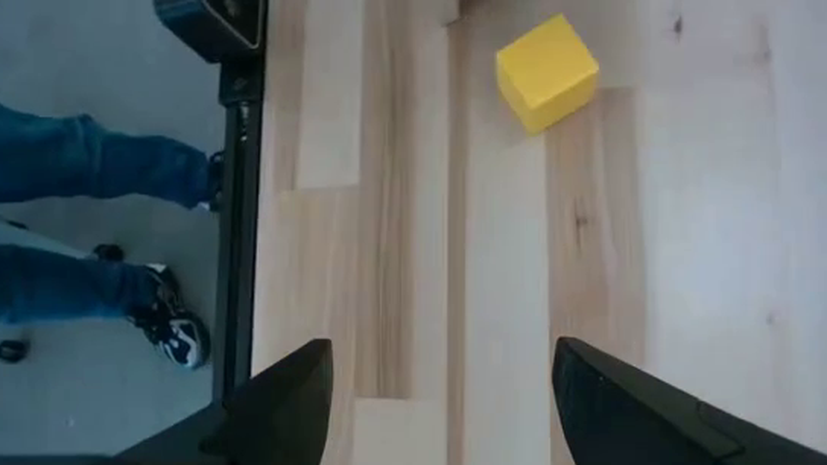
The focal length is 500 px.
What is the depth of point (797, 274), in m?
0.19
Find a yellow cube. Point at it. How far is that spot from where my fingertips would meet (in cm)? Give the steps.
Where the fingertips would meet: pixel (444, 361), depth ≈ 10.9 cm
Yellow cube: pixel (544, 70), depth ≈ 19.2 cm
Forward = object depth - fingertip depth = 19.2 - 10.9 = 8.3 cm
Right of the fingertips ≈ 4.7 cm
Down from the fingertips ≈ -9.9 cm
Distance = sqrt(forward^2 + right^2 + down^2) = sqrt(8.3^2 + 4.7^2 + (-9.9)^2) = 13.7 cm
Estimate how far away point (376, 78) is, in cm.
24.4
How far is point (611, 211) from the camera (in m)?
0.21
